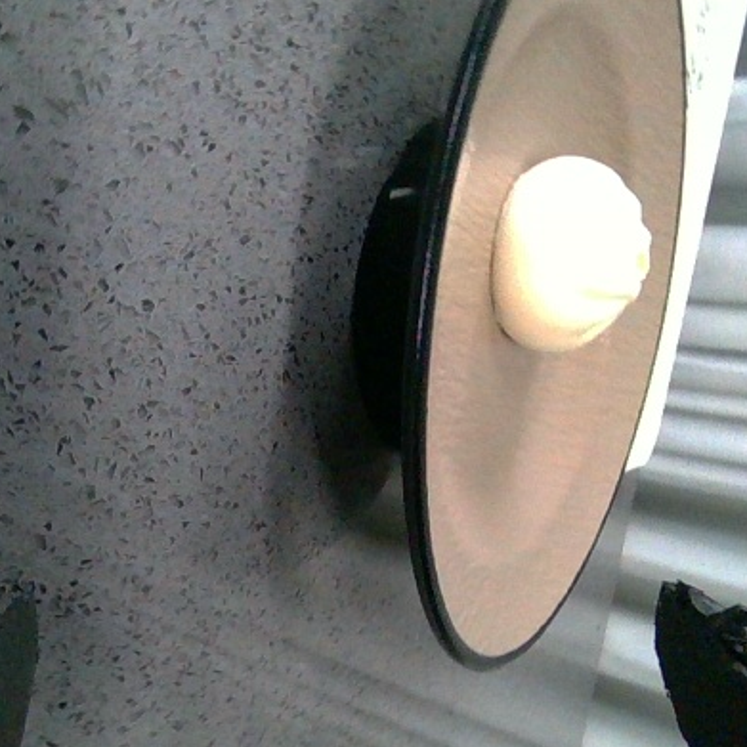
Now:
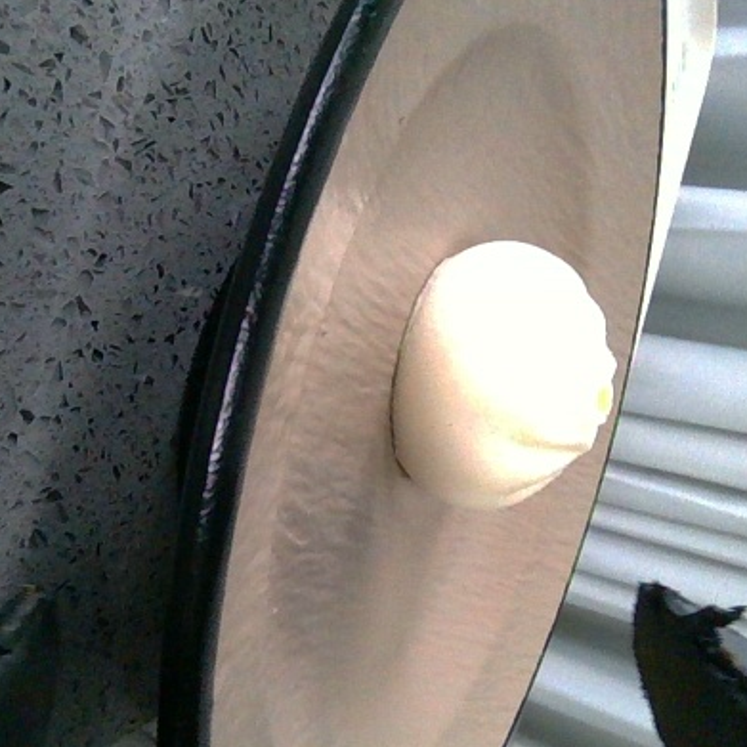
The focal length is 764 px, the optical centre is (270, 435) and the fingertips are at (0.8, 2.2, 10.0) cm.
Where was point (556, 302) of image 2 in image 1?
[601, 195]
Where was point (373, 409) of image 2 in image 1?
[479, 284]
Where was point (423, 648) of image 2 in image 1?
[525, 469]
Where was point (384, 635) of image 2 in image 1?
[500, 451]
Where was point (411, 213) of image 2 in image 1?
[495, 146]
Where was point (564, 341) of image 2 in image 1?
[608, 221]
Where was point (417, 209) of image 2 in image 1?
[499, 143]
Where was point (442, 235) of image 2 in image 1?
[517, 158]
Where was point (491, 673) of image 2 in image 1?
[580, 492]
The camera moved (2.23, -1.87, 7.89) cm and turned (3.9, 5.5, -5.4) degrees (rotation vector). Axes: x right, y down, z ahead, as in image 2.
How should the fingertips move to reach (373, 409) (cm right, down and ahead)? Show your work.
In image 1: (479, 284)
Lens distortion: small
Without the rotation = (479, 284) rotated by (-3.9, -5.5, 5.4) degrees = (411, 356)
Shift in y = 356 − 409 = -53 px
Pixels from centre = 356 − 435 = -79 px
Depth = (focal length × move down − pixels from centre × move ahead) ÷ shift = (764 × (-1.87) − (-79) × 7.89) ÷ (-53) = (-1428.68 − (-623.31)) ÷ (-53) = -805.37 ÷ (-53) = 15.2 cm
Right of the camera = (x − centre x) × depth ÷ focal length = (373 − 270) × 15.2 ÷ 764 = 2.0 cm
Down from the camera = (y − centre y) × depth ÷ focal length = (409 − 435) × 15.2 ÷ 764 = -0.5 cm
From the fingertips = (right, down, depth) − fingertips = (2.0, -0.5, 15.2) − (0.8, 2.2, 10.0) = (1.2, -2.7, 5.2) cm
Is that point where the fingertips would close? no
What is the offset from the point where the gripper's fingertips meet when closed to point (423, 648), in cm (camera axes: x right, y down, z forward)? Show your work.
In image 1: (525, 469)
Lens distortion: small
Without the rotation = (525, 469) rotated by (-3.9, -5.5, 5.4) degrees = (441, 540)
Shift in y = 540 − 648 = -108 px
Pixels from centre = 540 − 435 = 105 px
Depth = (focal length × move down − pixels from centre × move ahead) ÷ shift = (764 × (-1.87) − 105 × 7.89) ÷ (-108) = (-1428.68 − 828.45) ÷ (-108) = -2257.13 ÷ (-108) = 20.9 cm
Right of the camera = (x − centre x) × depth ÷ focal length = (423 − 270) × 20.9 ÷ 764 = 4.2 cm
Down from the camera = (y − centre y) × depth ÷ focal length = (648 − 435) × 20.9 ÷ 764 = 5.8 cm
From the fingertips = (right, down, depth) − fingertips = (4.2, 5.8, 20.9) − (0.8, 2.2, 10.0) = (3.4, 3.6, 10.9) cm
Is that point where the fingertips would close? no
